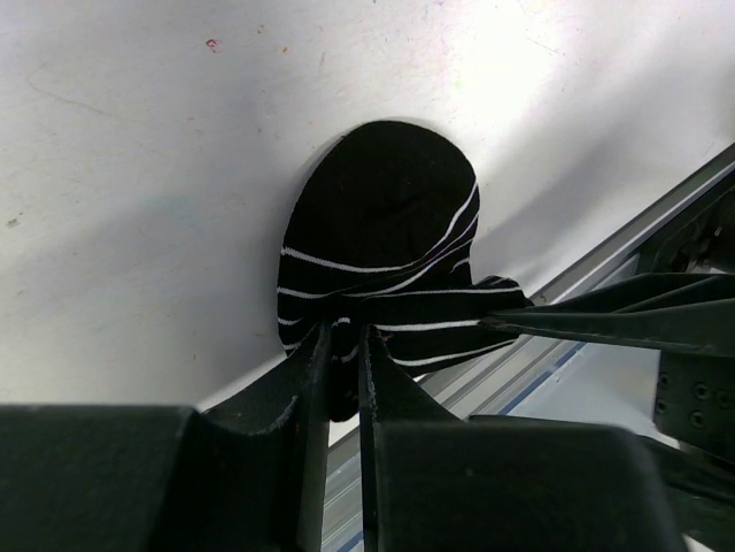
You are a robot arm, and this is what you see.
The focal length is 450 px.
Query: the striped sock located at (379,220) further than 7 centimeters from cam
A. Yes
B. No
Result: A
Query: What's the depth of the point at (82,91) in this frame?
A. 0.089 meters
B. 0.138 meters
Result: A
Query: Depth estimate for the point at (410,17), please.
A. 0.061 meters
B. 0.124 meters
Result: B
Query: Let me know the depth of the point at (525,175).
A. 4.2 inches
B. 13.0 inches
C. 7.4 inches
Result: C
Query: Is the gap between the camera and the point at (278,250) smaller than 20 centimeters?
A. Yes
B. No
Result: A
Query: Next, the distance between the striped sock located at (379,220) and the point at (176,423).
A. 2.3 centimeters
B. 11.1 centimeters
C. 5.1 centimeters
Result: B
